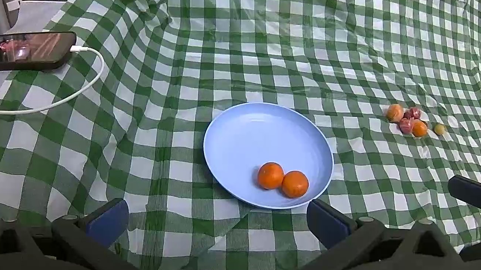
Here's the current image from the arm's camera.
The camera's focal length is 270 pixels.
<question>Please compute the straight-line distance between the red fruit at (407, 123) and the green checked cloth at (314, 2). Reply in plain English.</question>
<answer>The red fruit at (407, 123) and the green checked cloth at (314, 2) are 370 millimetres apart.</answer>
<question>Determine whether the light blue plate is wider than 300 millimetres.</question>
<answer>no</answer>
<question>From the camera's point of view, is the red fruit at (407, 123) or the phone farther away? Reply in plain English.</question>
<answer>Comparing the phone with the red fruit at (407, 123), the object at greater depth is the red fruit.</answer>
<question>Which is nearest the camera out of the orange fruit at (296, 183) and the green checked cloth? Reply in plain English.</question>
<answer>Comparing the orange fruit at (296, 183) with the green checked cloth, the nearer to the camera is the orange fruit.</answer>
